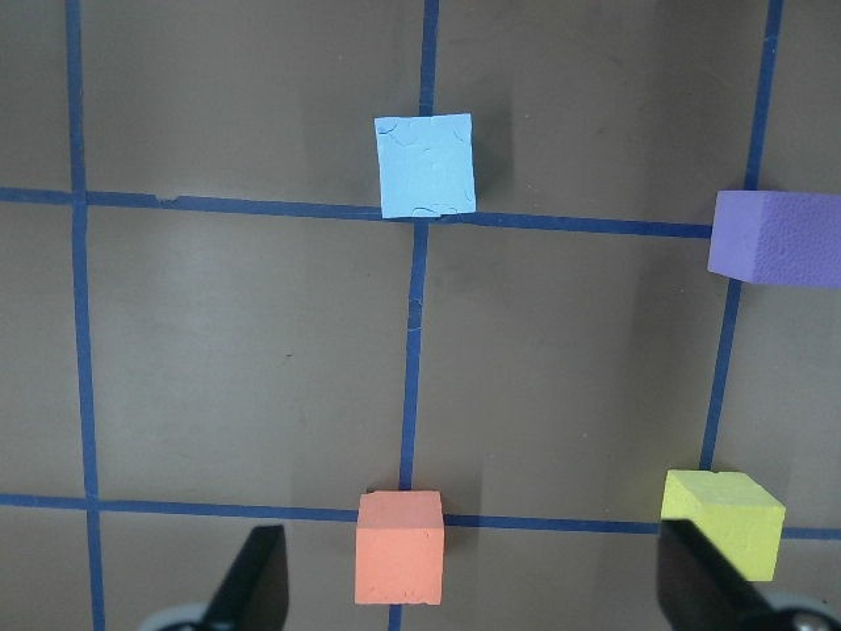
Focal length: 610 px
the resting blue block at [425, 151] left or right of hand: left
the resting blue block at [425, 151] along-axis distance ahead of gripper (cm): 23
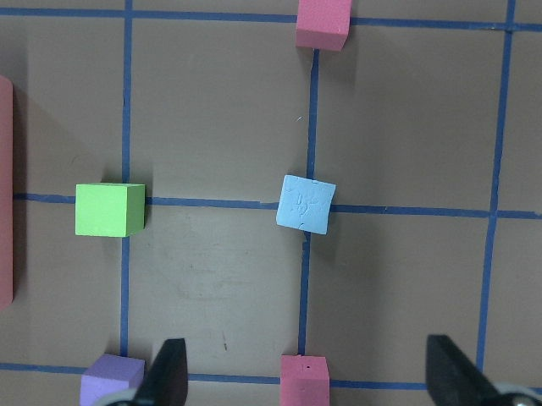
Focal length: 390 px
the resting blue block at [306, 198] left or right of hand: right
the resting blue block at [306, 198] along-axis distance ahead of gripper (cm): 31
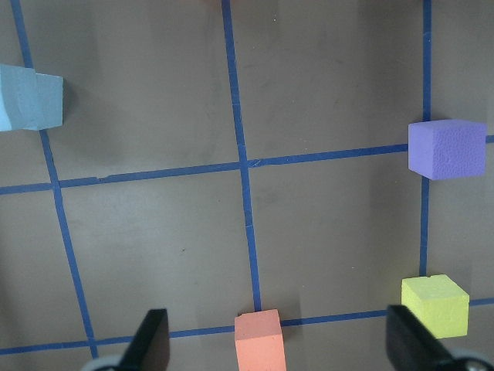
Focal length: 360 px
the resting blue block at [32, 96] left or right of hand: left
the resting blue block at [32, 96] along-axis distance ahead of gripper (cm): 23
